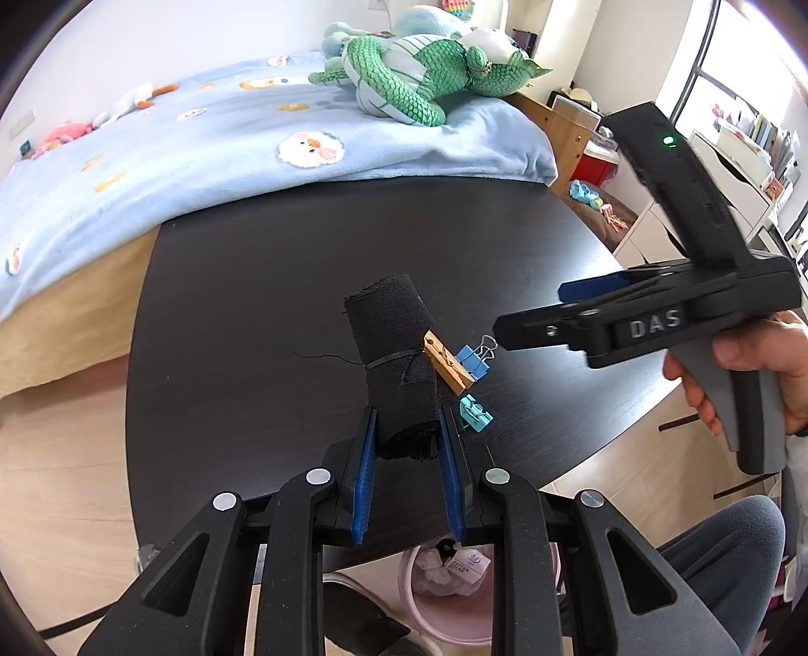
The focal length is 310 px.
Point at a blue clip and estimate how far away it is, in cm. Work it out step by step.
Location: (472, 413)
Opposite edges: (460, 400), (486, 426)
Size in pixels = √((486 - 460)² + (426 - 400)²) = 37 px
Actual size ≈ 2.5 cm
Distance = focal length · actual size / size in pixels = 310 · 2.5 / 37 = 20.9 cm
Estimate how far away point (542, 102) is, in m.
1.19
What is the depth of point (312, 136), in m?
0.33
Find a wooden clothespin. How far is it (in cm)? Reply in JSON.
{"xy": [458, 379], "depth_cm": 21.4}
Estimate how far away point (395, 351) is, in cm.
12.3
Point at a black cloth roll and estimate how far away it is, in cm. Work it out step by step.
Location: (388, 315)
Opposite edges: (381, 279), (421, 459)
Size in pixels = √((421 - 381)² + (459 - 279)²) = 184 px
Actual size ≈ 7.6 cm
Distance = focal length · actual size / size in pixels = 310 · 7.6 / 184 = 12.8 cm
